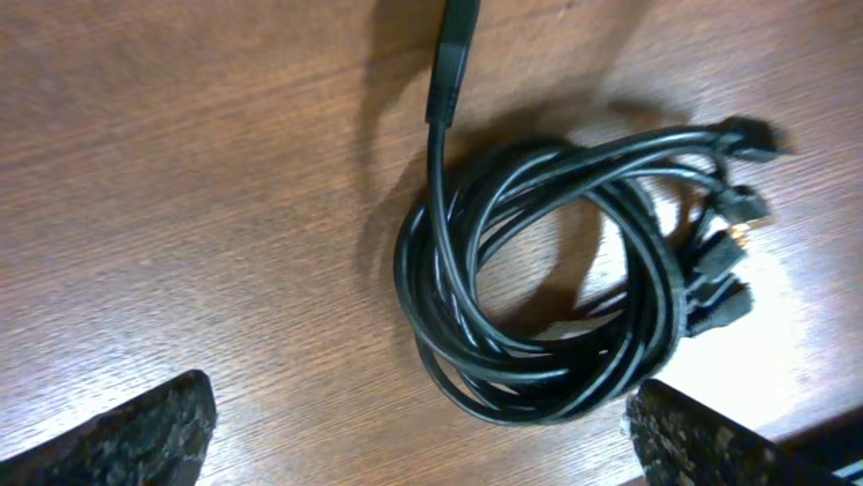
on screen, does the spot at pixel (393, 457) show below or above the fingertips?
In the picture, the spot at pixel (393, 457) is below the fingertips.
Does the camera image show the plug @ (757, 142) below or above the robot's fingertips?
In the camera image, the plug @ (757, 142) is above the robot's fingertips.
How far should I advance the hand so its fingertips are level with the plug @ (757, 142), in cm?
Approx. 9.0 centimeters.
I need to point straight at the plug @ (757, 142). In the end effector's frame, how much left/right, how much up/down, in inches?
Shift 4.8 inches to the right and 1.4 inches up.
